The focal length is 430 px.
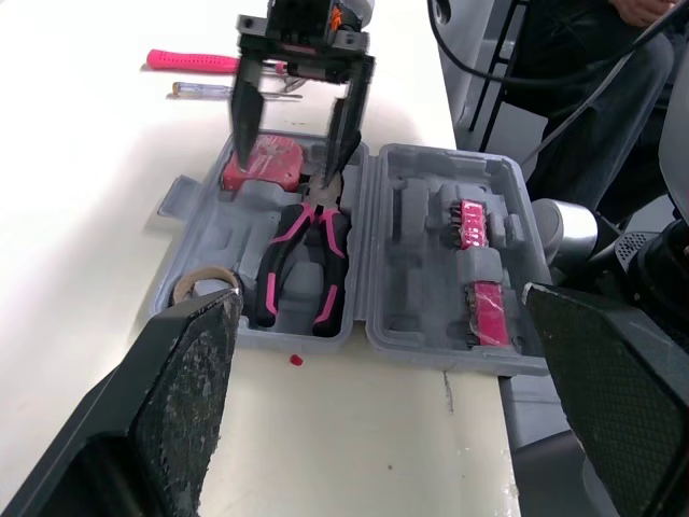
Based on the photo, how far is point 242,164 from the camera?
0.281 m

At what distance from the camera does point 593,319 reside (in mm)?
76

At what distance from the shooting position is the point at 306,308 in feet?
0.841

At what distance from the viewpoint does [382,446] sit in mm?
216

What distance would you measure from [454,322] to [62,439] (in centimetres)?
22.5

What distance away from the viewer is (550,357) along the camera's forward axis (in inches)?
3.64

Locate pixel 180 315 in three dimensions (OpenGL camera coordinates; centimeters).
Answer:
(-3.0, -1.0, -7.5)

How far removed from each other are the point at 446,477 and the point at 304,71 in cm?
24.4

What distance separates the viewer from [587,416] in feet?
0.255

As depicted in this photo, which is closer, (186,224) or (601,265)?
(186,224)

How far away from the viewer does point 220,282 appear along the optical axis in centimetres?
25.3

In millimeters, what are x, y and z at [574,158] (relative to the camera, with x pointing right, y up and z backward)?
(472, 213, -876)

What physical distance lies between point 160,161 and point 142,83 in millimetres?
140

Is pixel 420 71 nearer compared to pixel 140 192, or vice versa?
pixel 140 192

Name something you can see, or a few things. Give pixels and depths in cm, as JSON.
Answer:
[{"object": "pliers", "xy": [336, 267], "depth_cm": 26.6}, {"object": "red tape measure", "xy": [263, 164], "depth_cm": 32.3}]

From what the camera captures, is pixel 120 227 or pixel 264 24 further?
pixel 120 227

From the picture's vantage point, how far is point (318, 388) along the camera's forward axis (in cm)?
23.0

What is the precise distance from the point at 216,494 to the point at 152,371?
0.166 meters
